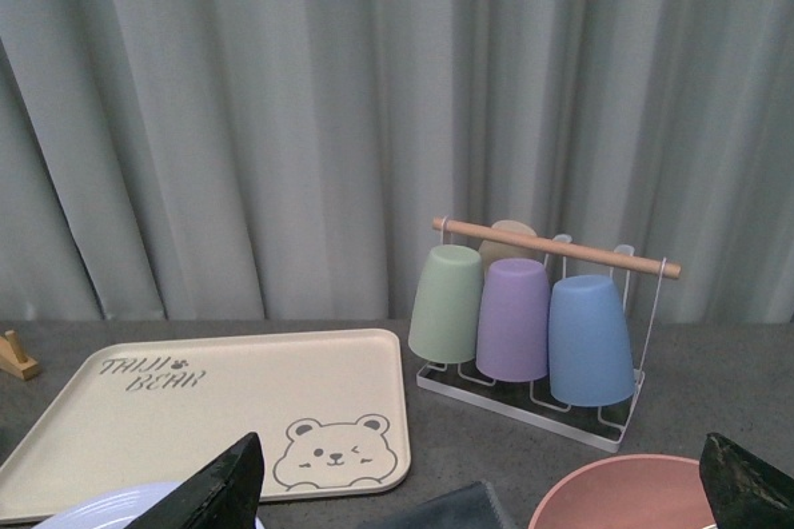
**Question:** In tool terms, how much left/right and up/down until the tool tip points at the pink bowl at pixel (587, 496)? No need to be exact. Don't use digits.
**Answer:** Right: four inches / down: nine inches

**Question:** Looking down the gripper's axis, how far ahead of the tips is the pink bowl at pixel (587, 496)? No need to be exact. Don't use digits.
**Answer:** Seven inches

